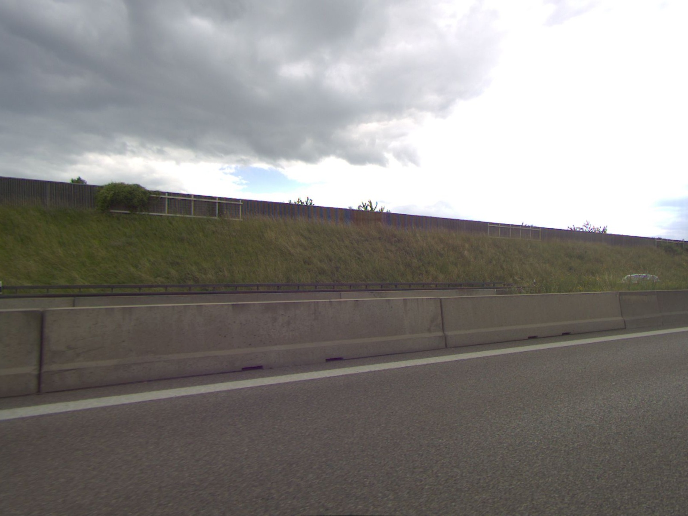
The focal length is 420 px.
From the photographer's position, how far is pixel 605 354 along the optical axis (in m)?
7.00

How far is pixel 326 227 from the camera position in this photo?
4043cm

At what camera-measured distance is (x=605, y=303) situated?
10.5m

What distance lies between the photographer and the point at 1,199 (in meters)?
30.0

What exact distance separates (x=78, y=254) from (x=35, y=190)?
7729mm

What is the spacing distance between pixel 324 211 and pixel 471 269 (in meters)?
15.8

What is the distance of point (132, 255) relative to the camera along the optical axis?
29.1 m

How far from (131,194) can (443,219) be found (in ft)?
109

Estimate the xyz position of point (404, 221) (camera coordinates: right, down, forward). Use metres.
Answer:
(6.84, -3.99, 47.56)

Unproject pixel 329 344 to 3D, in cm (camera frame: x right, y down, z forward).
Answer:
(-22, 128, 652)

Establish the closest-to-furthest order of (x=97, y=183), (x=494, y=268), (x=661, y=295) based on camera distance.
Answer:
1. (x=661, y=295)
2. (x=97, y=183)
3. (x=494, y=268)

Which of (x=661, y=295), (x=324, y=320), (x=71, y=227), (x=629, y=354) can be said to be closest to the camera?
(x=324, y=320)

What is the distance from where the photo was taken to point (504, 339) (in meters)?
8.25

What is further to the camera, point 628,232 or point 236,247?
point 628,232

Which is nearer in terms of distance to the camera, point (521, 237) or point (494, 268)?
point (494, 268)

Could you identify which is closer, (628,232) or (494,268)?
(494,268)

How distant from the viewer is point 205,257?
1229 inches

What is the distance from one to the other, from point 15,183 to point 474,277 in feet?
124

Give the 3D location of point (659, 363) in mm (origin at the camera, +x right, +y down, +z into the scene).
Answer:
(4894, 1575, 6492)

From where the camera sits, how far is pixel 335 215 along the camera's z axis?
1701 inches

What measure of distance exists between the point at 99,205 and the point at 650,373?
35.4 m

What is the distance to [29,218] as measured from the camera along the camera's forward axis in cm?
2915

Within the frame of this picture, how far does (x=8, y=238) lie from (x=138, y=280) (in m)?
8.41
